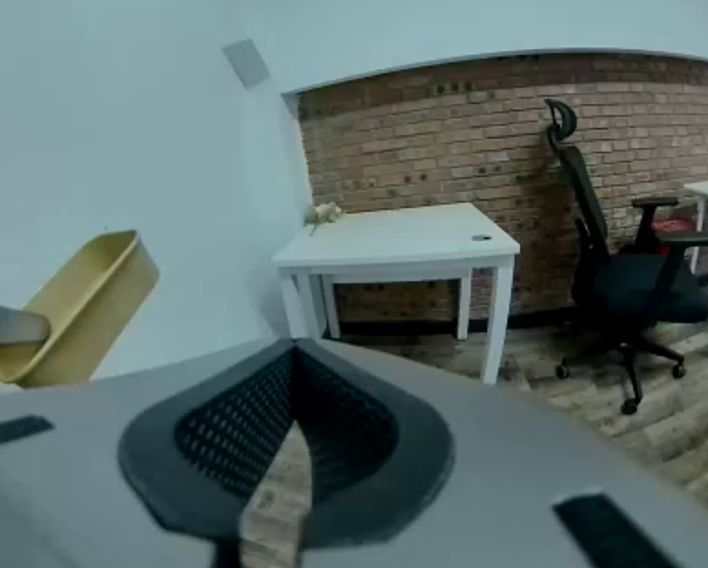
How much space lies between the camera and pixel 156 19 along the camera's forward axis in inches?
18.10

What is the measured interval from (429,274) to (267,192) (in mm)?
842

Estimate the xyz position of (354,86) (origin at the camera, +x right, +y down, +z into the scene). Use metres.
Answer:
(0.036, -0.952, 1.132)

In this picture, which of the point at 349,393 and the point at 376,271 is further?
the point at 376,271

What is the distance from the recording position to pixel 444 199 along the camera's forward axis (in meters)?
1.341

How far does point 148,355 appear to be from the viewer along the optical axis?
24.89 inches

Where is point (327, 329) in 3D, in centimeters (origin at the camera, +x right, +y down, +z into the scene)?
(-15.5, 27.8, 169.8)

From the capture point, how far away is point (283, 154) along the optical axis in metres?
1.143

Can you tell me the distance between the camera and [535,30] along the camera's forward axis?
2.633 ft

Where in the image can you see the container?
(86,298)

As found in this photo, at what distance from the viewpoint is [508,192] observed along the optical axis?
1.281 metres

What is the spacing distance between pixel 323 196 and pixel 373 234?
48.8 cm

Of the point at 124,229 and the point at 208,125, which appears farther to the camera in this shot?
the point at 208,125

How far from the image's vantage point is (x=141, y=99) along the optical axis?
50.4 centimetres

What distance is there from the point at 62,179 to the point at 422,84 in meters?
1.425

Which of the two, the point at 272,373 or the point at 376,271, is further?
the point at 376,271

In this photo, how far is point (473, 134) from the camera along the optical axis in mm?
1175

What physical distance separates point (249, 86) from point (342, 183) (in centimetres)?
68.2
